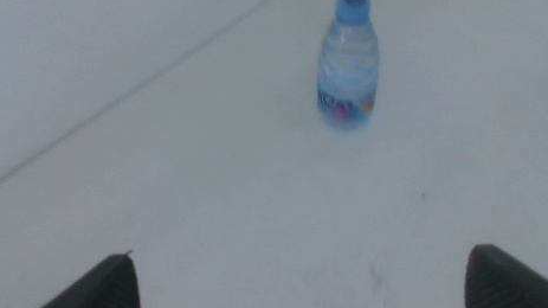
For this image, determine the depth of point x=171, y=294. 54 centimeters
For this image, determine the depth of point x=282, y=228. 57 centimeters
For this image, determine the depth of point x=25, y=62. 55 centimeters
